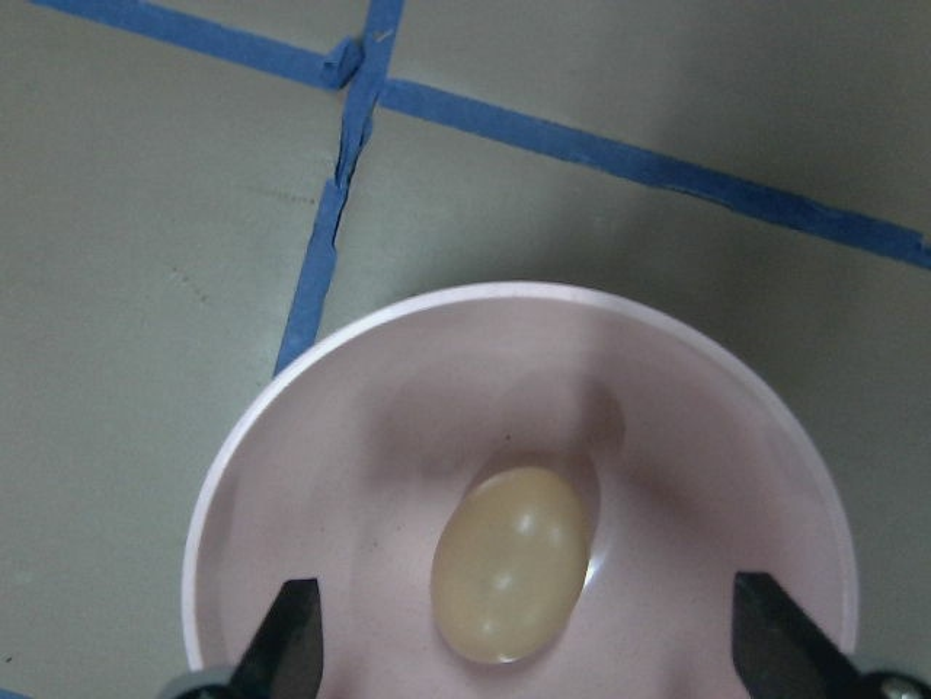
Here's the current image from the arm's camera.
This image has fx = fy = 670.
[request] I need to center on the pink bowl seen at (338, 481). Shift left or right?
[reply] left
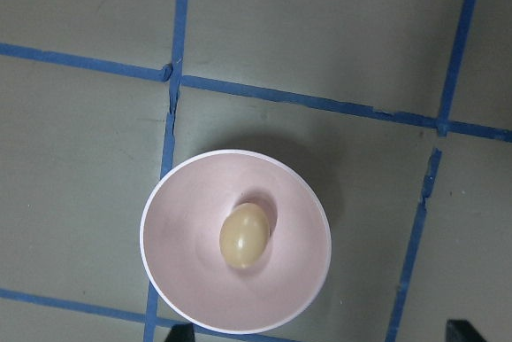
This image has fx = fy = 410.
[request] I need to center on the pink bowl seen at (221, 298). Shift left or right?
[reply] left
